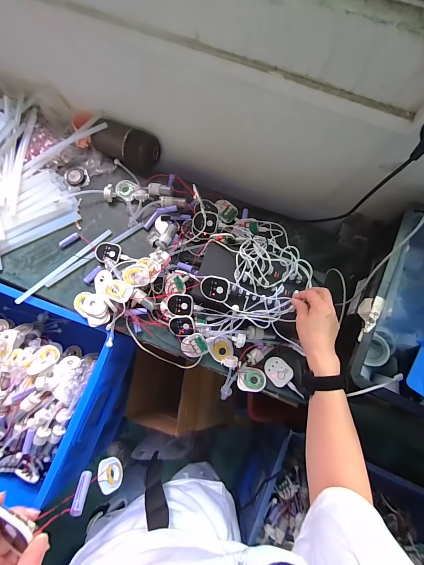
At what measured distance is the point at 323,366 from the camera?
432mm

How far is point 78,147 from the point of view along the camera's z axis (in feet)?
2.339

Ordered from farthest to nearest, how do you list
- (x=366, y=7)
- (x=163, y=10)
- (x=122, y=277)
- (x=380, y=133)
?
(x=122, y=277), (x=380, y=133), (x=163, y=10), (x=366, y=7)

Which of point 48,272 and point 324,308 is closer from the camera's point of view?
point 324,308

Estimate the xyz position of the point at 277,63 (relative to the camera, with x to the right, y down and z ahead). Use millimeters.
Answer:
(101, -336, 440)

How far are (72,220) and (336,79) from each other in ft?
1.984

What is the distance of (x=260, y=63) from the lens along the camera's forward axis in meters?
0.449

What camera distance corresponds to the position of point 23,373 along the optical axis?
0.632 meters

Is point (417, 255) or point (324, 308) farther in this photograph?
point (417, 255)

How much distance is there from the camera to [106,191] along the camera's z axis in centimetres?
67.7

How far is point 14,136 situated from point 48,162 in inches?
3.86

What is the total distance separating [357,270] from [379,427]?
815 millimetres

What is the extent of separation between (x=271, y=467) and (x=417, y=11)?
0.999 m

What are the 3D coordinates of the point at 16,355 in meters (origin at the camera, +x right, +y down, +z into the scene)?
(-0.466, 0.173, 0.682)

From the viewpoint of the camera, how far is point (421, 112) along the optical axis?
418 mm

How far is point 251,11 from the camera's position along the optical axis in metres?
0.390

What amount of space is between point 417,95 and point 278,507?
96.3cm

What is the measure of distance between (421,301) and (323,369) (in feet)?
0.914

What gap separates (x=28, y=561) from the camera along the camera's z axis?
0.251m

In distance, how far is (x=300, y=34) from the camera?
15.50 inches

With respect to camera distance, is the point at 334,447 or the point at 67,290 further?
the point at 67,290

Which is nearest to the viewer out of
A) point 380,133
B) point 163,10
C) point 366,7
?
point 366,7

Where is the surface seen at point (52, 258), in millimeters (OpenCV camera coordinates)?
(-380, -58, 680)
